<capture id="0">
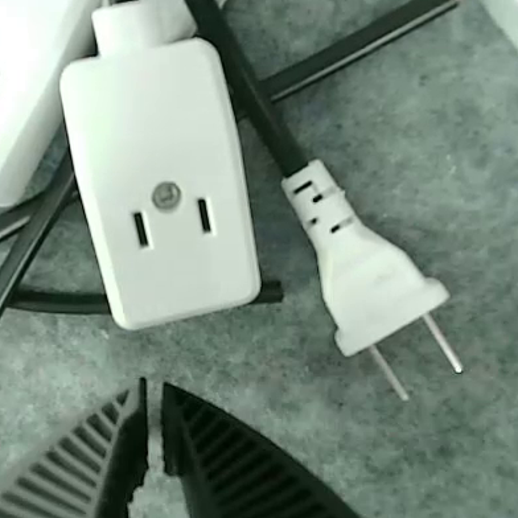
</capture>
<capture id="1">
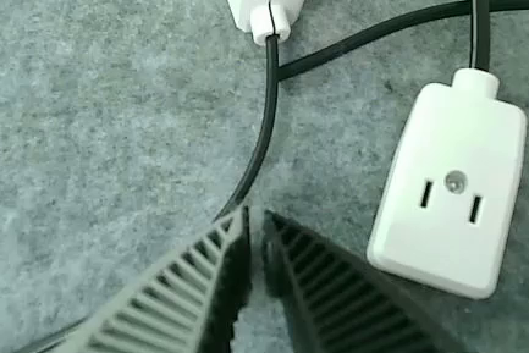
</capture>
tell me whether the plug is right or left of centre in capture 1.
Right.
